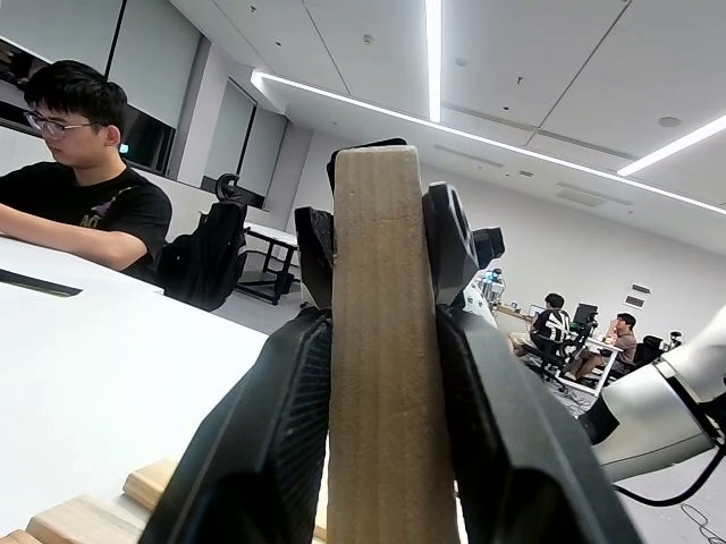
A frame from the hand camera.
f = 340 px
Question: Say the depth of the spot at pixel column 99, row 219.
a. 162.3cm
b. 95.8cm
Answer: b.

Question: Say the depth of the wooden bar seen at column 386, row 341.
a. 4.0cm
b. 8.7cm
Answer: b.

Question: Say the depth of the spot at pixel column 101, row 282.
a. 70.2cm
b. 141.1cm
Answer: a.

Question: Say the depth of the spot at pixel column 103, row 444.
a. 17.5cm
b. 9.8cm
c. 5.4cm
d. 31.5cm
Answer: d.

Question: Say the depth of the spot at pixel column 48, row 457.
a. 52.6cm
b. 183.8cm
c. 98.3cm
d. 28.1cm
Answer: d.

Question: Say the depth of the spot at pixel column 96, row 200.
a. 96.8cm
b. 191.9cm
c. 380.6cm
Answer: a.

